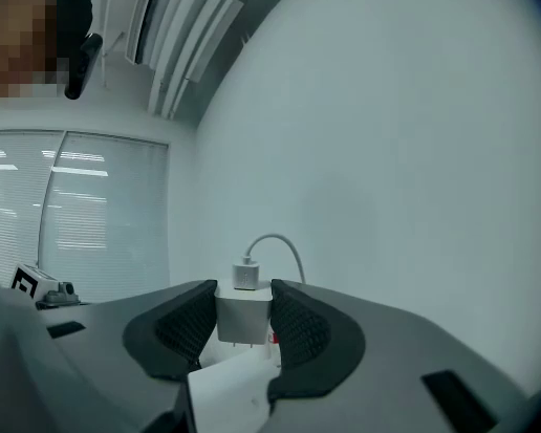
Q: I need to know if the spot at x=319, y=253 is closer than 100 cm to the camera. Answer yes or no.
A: yes
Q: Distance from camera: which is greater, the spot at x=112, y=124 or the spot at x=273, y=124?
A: the spot at x=112, y=124
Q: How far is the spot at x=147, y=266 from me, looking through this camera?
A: 107.5 cm
